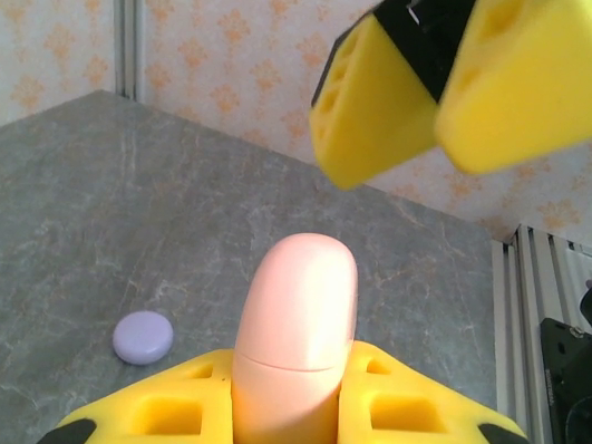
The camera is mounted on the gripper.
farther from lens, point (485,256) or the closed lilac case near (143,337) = Point (485,256)
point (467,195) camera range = 70.1 centimeters
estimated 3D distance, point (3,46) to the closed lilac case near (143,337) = 48.0 centimeters
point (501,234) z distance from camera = 71.2 centimeters
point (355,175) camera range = 15.2 centimeters
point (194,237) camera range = 50.5 centimeters
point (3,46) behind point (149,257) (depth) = 10.7 centimeters
